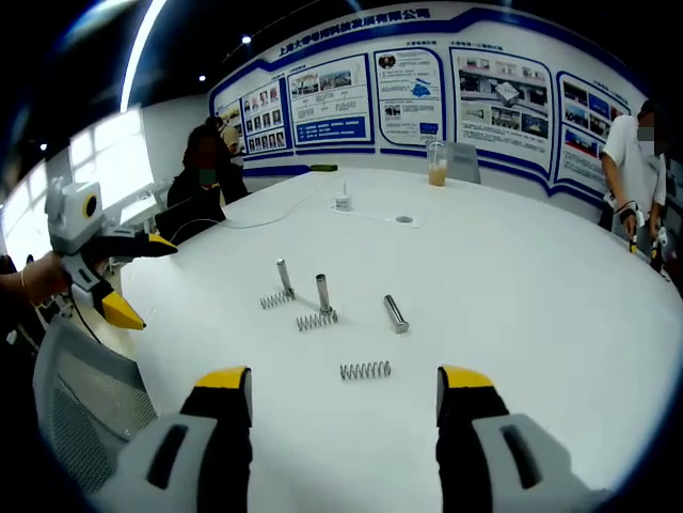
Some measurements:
Input: Work out how far pixel (359, 80) is from the camera's viewpoint. Tell me briefly.
Output: About 176.4cm from the camera.
Input: Depth estimate for pixel (409, 152), please. Answer in a sentence.
Output: I'd estimate 198.8cm.
Input: Work out how far pixel (526, 337) is from the camera's viewpoint. Tell me briefly.
Output: Looks like 21.4cm.
Input: how far away is pixel (225, 345) from the camera in this shot
Tell me briefly.
Output: About 25.0cm.
Input: Identify whichever of pixel (174, 330) and pixel (393, 384) lies farther from the camera. Tell me briefly.
Output: pixel (174, 330)
Input: How far off is pixel (474, 171) from whoever took this picture? Tell me briefly.
Output: About 139.0cm.
